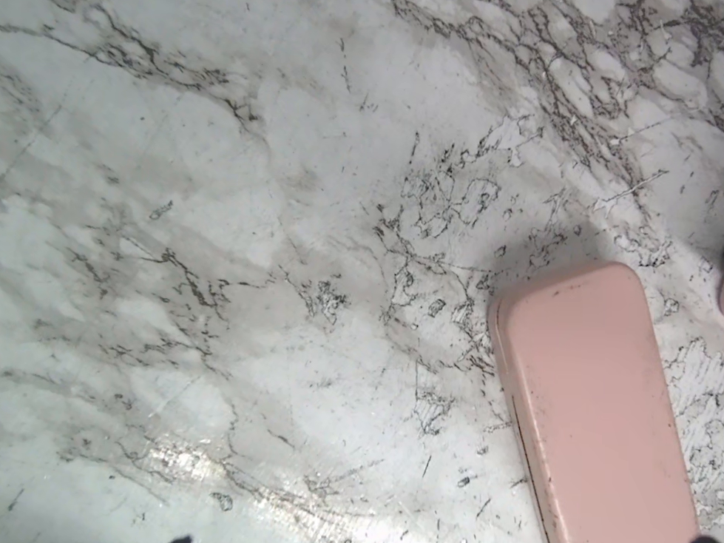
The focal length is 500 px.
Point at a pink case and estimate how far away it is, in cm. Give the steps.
Position in the image: (571, 325)
Endpoints: (531, 478), (678, 440)
Size in pixels = sqrt((678 - 531)^2 + (478 - 440)^2) = 152 px
Actual size: about 7.0 cm
Depth = focal length * actual size / size in pixels = 500 * 7.0 / 152 = 23.0 cm
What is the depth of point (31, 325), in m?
0.201
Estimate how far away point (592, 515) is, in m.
0.217
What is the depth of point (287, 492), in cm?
22.2
